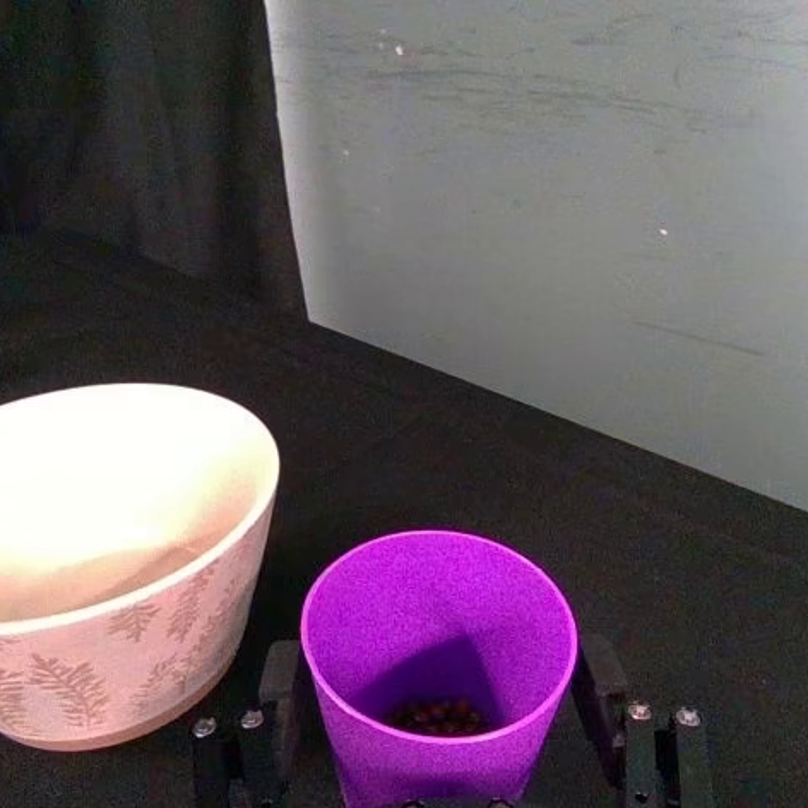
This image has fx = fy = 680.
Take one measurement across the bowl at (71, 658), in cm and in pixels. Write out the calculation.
True span ≈ 13.1 cm
Opposite edges: (63, 391), (63, 750)
Apparent span = 750 − 391 = 359 px
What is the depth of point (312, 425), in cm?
40.2
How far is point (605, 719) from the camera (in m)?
0.14
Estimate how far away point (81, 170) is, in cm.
78.6
